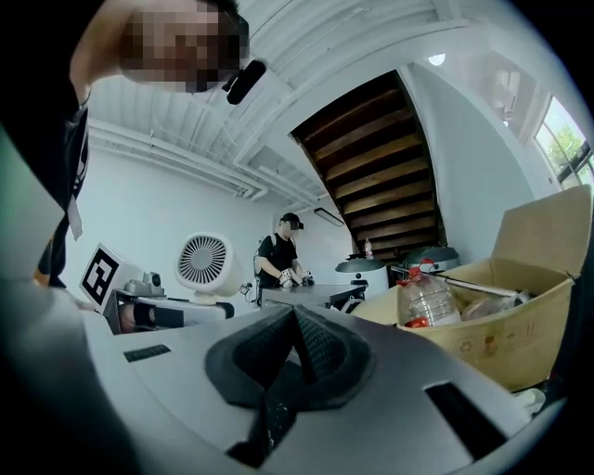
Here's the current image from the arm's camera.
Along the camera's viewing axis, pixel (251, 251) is 229 centimetres out.
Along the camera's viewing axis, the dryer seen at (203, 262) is 14 centimetres out.
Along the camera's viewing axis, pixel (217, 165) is 158 centimetres out.
